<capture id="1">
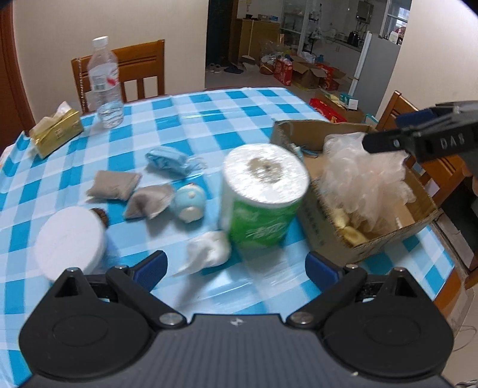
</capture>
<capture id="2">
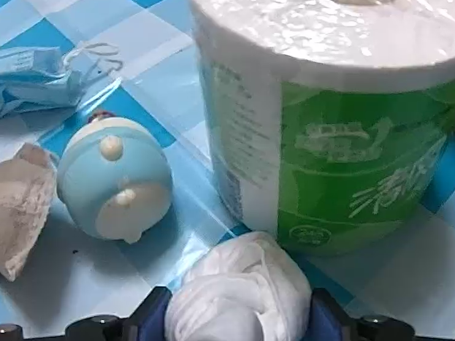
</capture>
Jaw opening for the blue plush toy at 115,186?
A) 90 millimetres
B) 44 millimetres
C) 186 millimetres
B)
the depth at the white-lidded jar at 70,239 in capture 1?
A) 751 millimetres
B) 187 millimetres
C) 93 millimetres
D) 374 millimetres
B)
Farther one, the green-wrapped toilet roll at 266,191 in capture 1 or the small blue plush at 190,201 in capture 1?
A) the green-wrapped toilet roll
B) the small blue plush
B)
